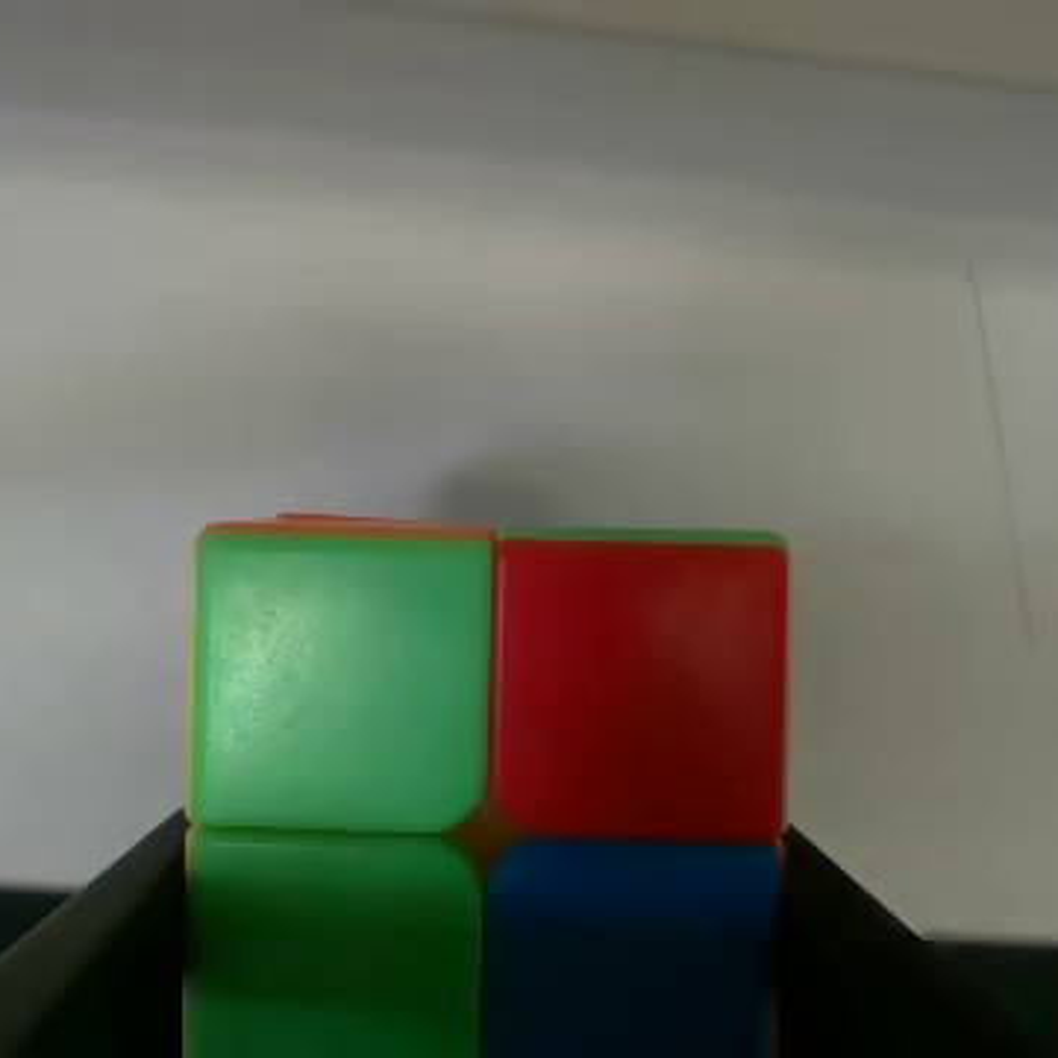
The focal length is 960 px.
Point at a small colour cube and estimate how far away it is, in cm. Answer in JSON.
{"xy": [333, 915], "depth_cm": 8.4}
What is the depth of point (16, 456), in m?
0.20
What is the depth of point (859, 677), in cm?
20.5
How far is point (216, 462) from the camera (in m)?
0.21
